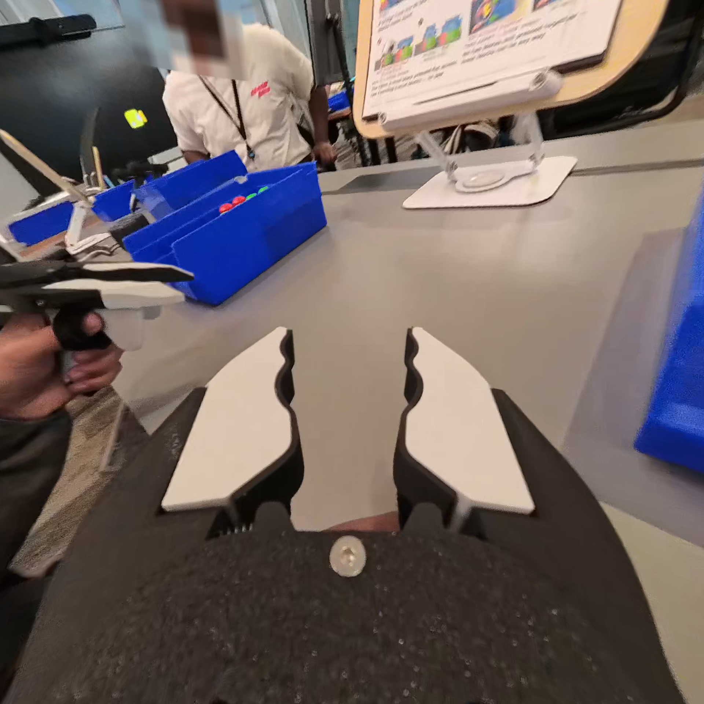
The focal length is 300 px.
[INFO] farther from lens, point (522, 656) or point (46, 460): Point (46, 460).
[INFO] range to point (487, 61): 325 mm.
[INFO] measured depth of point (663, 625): 116 mm.
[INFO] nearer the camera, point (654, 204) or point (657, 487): Point (657, 487).
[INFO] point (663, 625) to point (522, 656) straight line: 143 mm.
